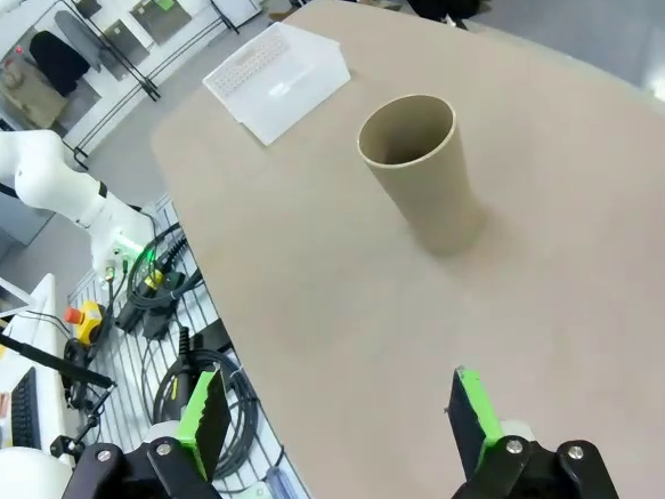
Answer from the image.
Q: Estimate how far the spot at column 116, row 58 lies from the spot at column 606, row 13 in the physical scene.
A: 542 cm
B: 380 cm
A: B: 380 cm
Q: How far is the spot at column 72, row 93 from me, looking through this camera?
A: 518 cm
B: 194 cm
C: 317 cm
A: C: 317 cm
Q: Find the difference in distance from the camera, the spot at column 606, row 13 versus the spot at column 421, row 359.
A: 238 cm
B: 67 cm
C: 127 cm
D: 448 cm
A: C: 127 cm
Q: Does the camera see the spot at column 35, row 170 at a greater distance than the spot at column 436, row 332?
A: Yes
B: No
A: A: Yes
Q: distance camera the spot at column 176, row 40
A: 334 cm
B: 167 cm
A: A: 334 cm
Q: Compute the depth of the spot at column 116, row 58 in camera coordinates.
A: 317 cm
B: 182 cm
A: A: 317 cm
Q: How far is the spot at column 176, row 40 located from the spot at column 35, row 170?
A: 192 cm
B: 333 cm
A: B: 333 cm
